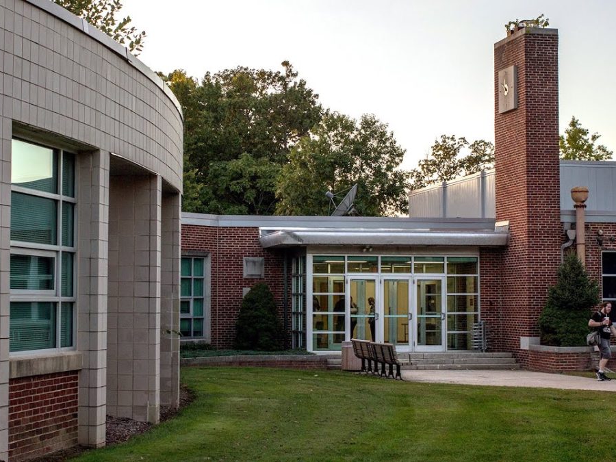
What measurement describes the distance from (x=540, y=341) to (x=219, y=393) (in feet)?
37.7

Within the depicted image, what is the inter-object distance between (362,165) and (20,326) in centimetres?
4193

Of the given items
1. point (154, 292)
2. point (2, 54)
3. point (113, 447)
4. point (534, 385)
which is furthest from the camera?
point (534, 385)

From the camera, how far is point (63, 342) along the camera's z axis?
11.4 m

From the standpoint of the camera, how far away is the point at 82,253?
38.0 ft

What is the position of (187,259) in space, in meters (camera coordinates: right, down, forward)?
(-3.40, 0.81, 27.29)

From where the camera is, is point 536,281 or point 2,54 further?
point 536,281

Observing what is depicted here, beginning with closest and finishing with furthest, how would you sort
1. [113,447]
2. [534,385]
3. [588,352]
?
[113,447] < [534,385] < [588,352]

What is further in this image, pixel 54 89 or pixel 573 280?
pixel 573 280

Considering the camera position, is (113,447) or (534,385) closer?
(113,447)

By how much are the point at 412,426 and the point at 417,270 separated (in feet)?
44.4

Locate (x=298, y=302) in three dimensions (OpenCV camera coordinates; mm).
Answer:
(-262, 2004, 27292)

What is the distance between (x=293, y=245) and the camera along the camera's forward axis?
26.1 metres

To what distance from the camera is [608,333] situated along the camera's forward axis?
21987 mm

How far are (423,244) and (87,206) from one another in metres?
16.0

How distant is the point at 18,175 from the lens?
33.9 feet

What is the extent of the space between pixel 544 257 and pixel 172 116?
13.7 metres

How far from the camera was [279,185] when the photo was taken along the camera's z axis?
5173 centimetres

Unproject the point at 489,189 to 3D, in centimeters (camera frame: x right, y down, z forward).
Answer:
(577, -133, 3114)

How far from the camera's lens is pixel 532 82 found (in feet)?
84.5

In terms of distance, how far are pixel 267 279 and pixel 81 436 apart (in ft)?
54.0

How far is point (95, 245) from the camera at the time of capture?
38.0ft

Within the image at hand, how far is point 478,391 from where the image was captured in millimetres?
18423
